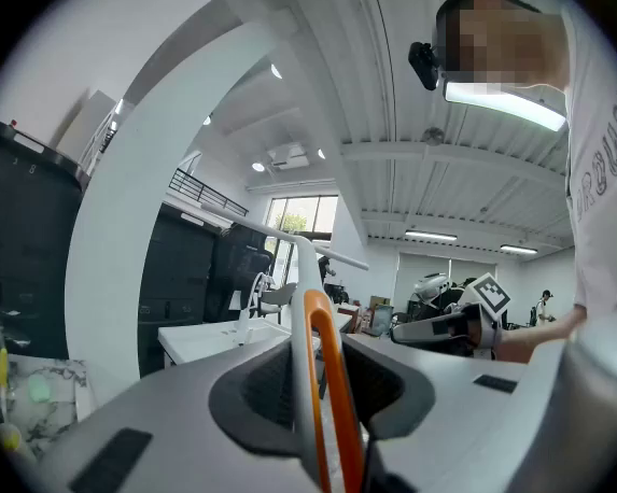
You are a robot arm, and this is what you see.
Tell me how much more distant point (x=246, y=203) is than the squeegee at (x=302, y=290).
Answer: 682 cm
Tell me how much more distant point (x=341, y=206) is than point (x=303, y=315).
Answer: 558 cm
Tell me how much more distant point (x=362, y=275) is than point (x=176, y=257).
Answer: 425 cm
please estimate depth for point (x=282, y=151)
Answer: 511 cm
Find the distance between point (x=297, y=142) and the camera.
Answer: 458 cm
